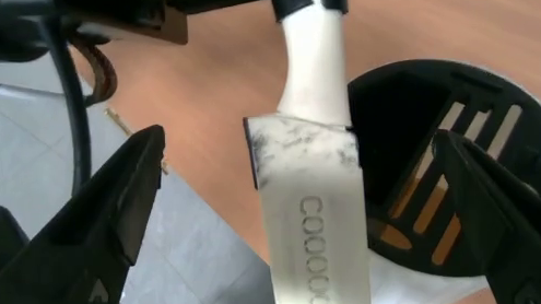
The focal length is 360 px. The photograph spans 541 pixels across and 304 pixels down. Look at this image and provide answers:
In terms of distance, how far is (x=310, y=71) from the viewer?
131mm

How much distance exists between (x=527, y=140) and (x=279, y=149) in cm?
16.2

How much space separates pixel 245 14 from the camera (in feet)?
1.91

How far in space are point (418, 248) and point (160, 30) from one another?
0.16 m

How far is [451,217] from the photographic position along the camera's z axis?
18.8cm

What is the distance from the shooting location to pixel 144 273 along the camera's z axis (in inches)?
51.09

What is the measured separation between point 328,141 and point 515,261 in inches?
2.47

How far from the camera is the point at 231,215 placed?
40.9cm

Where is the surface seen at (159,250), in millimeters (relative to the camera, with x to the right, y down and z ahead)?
(-409, 362, 1320)

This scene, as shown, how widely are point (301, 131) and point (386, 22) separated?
18.37 inches

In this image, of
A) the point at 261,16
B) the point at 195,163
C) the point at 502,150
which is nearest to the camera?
the point at 502,150

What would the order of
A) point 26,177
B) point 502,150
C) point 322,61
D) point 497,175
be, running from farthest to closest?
1. point 26,177
2. point 502,150
3. point 322,61
4. point 497,175

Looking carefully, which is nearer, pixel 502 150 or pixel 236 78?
pixel 502 150

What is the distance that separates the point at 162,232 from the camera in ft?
4.42

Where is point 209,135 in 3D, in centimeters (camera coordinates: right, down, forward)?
(-8.1, -2.3, 47.2)

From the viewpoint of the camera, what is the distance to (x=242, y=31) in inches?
22.20

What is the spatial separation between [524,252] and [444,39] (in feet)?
1.59

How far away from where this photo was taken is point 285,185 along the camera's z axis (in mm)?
124

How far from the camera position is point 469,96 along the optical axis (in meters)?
0.22

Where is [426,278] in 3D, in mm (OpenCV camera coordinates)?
(78, 63, 179)

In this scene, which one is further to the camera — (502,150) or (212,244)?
(212,244)

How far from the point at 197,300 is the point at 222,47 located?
0.94m
